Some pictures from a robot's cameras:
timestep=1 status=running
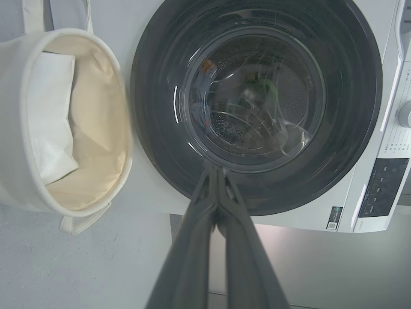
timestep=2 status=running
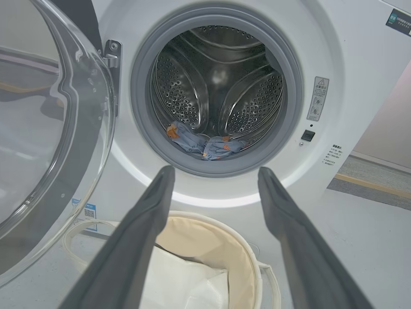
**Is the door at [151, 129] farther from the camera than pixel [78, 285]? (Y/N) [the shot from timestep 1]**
N.

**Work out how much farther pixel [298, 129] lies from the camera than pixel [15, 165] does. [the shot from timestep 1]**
About 154 mm.

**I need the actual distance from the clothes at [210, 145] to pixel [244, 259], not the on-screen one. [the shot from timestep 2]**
Around 286 mm, point to point.

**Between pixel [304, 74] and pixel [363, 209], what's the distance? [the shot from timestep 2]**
Around 1042 mm.

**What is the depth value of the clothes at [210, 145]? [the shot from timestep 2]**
I'd say 548 mm.

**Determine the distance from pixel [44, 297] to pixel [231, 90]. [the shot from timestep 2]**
They're about 777 mm apart.

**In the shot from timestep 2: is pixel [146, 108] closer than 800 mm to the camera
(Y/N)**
Y.

